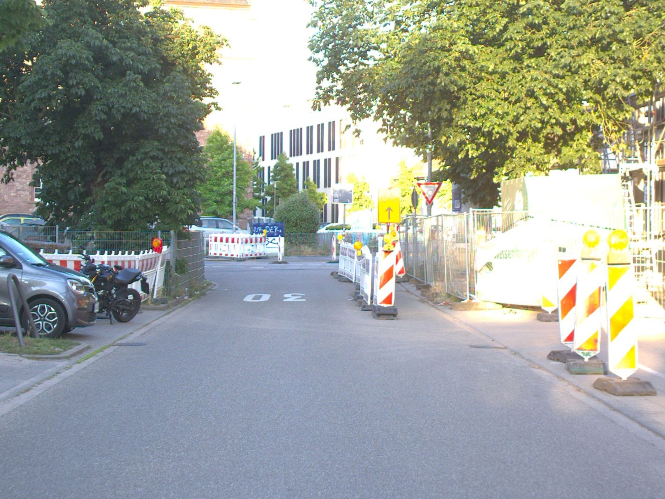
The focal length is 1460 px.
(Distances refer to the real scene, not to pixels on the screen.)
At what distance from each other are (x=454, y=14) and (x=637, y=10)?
4044 mm

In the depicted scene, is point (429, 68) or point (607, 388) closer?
point (607, 388)

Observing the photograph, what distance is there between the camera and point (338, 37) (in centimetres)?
3288

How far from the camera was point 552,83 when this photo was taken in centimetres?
2998

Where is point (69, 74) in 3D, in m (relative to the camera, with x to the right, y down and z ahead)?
(-5.57, -3.68, 30.93)

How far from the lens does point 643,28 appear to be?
1214 inches

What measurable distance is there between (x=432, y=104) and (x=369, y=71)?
10.4 ft

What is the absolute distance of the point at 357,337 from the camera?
21.7 meters

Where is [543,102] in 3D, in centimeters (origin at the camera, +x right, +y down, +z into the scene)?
(438, -304, 3054)

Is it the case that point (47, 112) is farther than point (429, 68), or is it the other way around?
point (47, 112)

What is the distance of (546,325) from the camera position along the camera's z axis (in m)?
25.4

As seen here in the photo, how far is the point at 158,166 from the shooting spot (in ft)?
107

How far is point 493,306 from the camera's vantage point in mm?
30028

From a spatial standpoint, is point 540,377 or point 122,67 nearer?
point 540,377

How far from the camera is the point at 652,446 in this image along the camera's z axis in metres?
11.2

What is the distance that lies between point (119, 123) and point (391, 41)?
627cm

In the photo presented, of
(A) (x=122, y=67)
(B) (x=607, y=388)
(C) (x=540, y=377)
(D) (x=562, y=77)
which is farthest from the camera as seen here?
(A) (x=122, y=67)

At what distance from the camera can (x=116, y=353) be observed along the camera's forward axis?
19286 millimetres

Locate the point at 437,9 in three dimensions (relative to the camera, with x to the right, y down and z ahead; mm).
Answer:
(2301, -5234, 32174)

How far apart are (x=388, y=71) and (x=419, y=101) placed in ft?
7.86

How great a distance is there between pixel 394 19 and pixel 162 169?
625cm

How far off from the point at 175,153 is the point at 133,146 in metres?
1.20

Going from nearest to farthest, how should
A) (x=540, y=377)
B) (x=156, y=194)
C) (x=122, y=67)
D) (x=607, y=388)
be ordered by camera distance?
(x=607, y=388) < (x=540, y=377) < (x=156, y=194) < (x=122, y=67)
